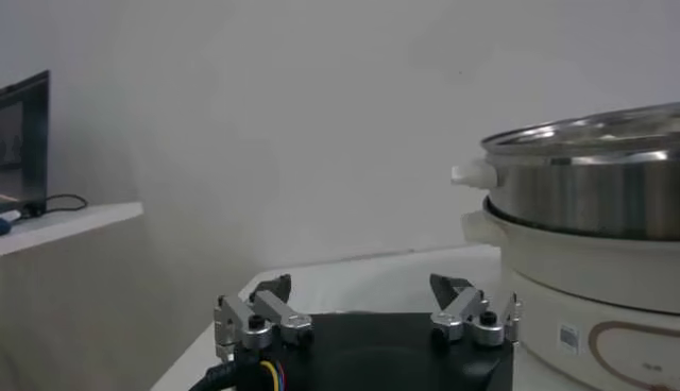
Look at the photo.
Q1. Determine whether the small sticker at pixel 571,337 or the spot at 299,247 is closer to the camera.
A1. the small sticker at pixel 571,337

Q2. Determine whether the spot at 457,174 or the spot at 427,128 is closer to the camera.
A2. the spot at 457,174

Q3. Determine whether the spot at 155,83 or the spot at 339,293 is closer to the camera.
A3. the spot at 339,293

